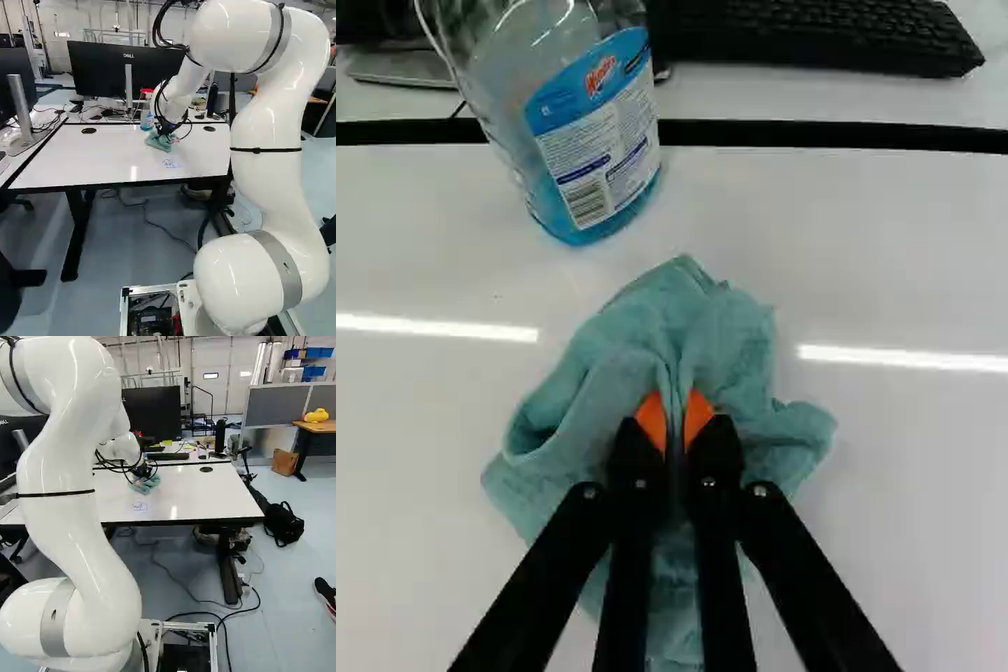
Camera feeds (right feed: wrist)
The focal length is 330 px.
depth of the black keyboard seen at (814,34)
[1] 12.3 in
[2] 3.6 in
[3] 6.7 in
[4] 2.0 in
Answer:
1
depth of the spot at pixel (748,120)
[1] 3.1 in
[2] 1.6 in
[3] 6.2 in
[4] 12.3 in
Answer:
4
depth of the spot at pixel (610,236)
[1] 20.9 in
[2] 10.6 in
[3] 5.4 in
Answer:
2
